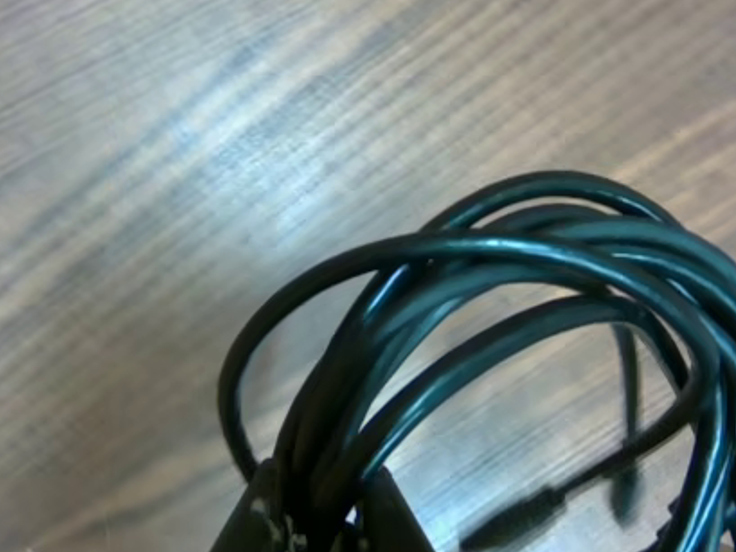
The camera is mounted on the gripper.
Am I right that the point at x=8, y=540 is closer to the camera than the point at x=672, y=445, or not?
yes
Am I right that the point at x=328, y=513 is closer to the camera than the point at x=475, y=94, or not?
yes
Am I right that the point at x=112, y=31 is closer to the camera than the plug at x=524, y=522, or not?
yes
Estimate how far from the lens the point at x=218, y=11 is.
roughly 219 mm
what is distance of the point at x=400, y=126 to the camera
roughly 236 mm
